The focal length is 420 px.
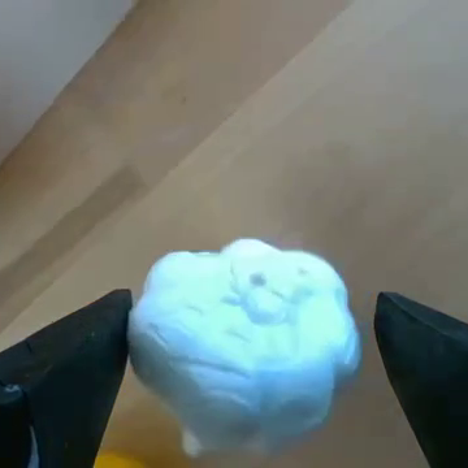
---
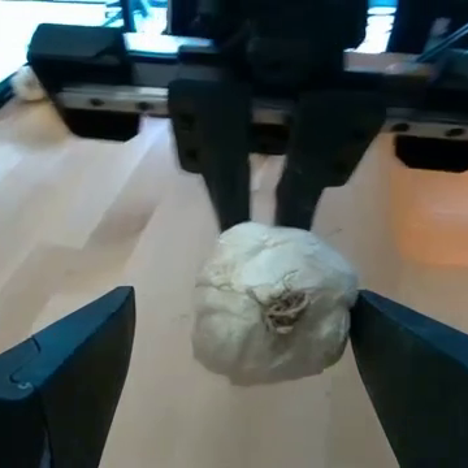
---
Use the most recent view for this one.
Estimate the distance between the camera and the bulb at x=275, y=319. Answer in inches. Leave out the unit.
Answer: 3
